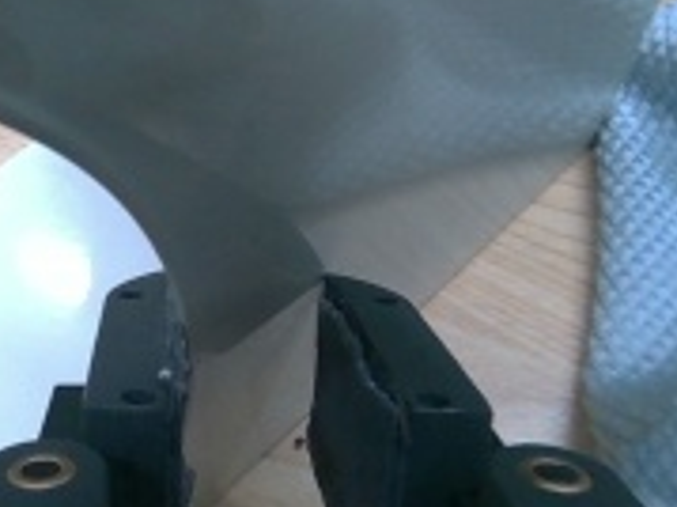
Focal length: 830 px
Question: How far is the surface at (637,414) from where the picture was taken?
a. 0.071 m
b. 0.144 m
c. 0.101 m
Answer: b.

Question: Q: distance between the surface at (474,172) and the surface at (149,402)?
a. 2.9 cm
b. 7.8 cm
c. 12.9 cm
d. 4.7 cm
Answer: b.

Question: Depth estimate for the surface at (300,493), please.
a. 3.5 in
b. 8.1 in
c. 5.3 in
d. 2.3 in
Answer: c.

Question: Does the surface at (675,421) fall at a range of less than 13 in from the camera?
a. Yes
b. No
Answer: a.

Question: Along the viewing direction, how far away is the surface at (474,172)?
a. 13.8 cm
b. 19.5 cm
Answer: a.

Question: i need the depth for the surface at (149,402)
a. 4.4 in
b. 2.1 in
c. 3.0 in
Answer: c.

